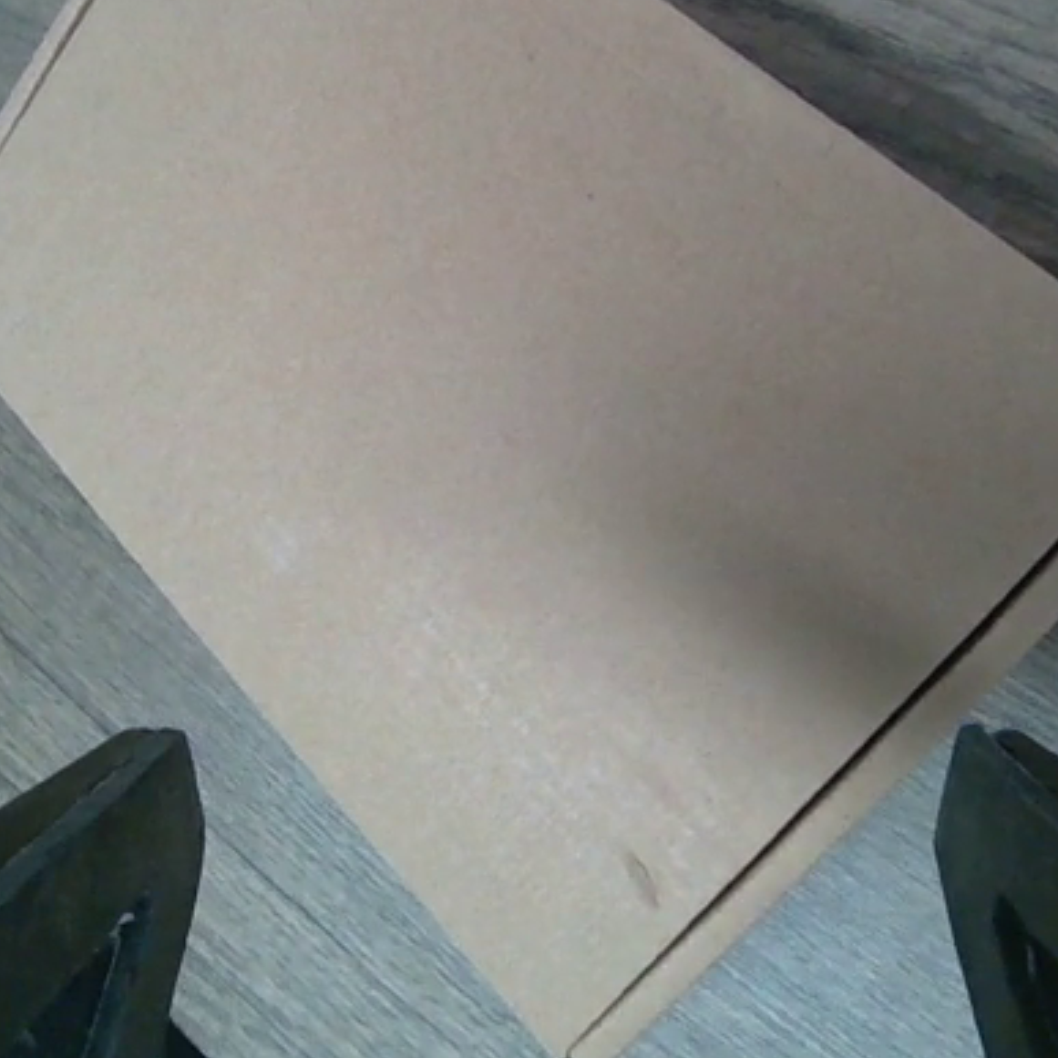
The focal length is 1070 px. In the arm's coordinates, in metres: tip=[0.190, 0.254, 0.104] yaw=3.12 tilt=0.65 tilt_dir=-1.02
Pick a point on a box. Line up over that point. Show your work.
Box: at (608, 463)
Where the gripper would land: (728, 692)
Gap right in the image ≈ -0.018 m
Gap up in the image ≈ 0.033 m
Image right, in the arm's axes = (cos(yaw), sin(yaw)) = (cos(3.12), sin(3.12)) = (-1.000, 0.022)
Image up, in the arm's axes = (-sin(yaw), cos(yaw)) = (-0.022, -1.000)
Move = gap right × image right + gap up × image up = -0.018 × (-1.000, 0.022) + 0.033 × (-0.022, -1.000) = (0.017, -0.033) m
Target = tip + move = (0.190, 0.254) + (0.017, -0.033) = (0.207, 0.221) m
Length of the move = √(0.017² + (-0.033)²) = 0.037 m
Lined up already (within 0.02 m)? 0.037 ≥ 0.02, so no
